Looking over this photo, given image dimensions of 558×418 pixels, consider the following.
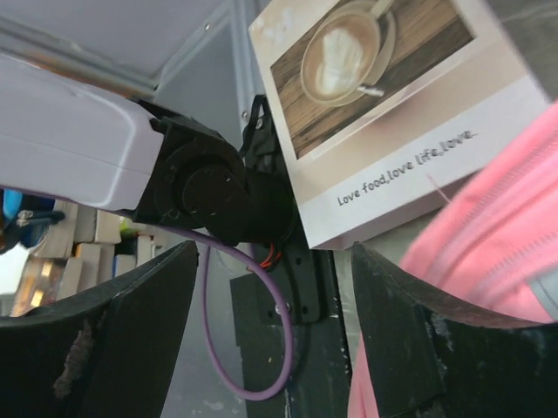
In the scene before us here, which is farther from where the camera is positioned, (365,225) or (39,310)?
(365,225)

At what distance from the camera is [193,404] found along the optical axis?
0.376 m

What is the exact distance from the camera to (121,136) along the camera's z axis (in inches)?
6.97

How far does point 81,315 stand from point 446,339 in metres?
0.070

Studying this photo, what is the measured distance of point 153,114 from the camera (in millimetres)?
203

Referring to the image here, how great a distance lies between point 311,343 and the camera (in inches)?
11.04

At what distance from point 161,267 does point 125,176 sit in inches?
3.79

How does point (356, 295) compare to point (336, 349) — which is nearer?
point (356, 295)

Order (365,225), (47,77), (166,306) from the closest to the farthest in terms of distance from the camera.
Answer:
(166,306)
(47,77)
(365,225)

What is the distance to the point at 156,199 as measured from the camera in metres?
0.200

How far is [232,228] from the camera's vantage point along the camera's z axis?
244 mm

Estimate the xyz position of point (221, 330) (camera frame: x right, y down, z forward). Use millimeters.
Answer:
(-67, 130, 359)

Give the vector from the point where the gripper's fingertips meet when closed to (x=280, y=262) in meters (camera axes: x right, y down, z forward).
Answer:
(0.000, 0.031, 0.156)

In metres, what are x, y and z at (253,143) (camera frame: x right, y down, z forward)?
(-0.033, -0.064, 0.347)

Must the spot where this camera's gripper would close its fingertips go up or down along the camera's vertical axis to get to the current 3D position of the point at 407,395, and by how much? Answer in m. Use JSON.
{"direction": "down", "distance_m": 0.025}

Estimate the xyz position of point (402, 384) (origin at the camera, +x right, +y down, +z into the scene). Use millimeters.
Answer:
(28, 43, 82)

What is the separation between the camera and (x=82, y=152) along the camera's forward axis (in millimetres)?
170

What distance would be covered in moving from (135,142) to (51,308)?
0.121 m

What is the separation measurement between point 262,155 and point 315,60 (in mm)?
106

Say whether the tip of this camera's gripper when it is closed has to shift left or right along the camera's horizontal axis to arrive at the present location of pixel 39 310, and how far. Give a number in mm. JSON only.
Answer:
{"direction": "left", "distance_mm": 50}

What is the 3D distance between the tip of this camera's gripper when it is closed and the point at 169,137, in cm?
9.3

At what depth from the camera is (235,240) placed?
0.829ft

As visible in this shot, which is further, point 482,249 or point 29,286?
point 29,286

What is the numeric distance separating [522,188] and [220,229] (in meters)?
0.177

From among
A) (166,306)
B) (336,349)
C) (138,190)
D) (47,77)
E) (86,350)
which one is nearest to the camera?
(86,350)

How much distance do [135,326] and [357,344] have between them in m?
0.204

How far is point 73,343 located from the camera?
63 mm
